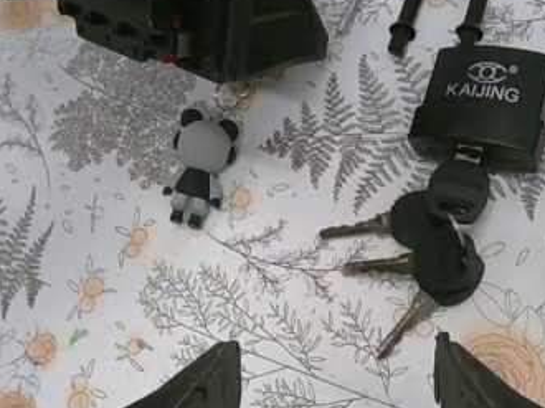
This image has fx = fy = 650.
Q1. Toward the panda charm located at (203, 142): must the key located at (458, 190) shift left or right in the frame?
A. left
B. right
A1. A

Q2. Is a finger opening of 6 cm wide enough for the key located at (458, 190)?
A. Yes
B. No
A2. A

